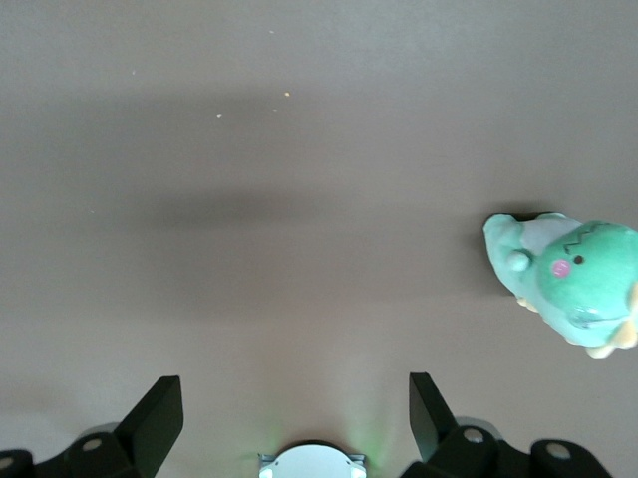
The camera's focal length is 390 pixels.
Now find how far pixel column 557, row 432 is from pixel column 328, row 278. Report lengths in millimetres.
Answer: 510
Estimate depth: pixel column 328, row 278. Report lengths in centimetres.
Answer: 52.6
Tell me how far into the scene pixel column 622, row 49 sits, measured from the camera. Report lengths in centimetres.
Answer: 41.1
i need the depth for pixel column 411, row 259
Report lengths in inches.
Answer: 20.3
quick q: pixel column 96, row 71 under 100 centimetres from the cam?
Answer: yes
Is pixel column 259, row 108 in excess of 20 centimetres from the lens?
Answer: yes
